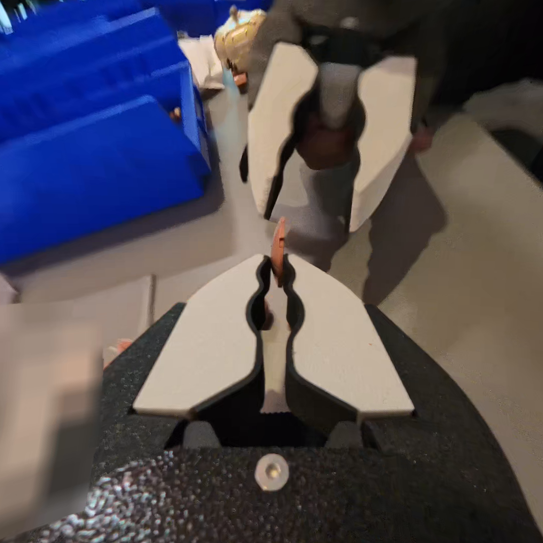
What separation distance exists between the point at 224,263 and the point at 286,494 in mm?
208

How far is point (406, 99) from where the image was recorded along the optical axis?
141 millimetres

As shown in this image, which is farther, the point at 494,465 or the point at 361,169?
the point at 361,169

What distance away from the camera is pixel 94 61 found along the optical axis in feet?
1.144

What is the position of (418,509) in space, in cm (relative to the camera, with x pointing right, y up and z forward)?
(2.4, -3.8, 4.3)

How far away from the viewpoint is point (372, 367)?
72 mm

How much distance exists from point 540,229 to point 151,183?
0.317 meters

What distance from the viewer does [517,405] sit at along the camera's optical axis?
144 millimetres

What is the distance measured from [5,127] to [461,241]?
0.542 meters

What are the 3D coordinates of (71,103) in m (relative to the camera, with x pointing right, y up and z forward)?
(-0.256, 0.214, 0.375)

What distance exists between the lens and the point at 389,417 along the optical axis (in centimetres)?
6.1

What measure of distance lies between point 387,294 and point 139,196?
0.245m

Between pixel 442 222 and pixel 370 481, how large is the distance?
219 mm

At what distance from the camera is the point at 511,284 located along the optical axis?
179mm

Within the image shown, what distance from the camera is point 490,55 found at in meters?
0.254

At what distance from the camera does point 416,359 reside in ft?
0.241

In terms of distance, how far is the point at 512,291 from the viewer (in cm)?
17.7

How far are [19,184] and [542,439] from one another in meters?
0.394

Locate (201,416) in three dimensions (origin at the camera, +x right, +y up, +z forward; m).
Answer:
(-0.016, -0.033, 0.062)
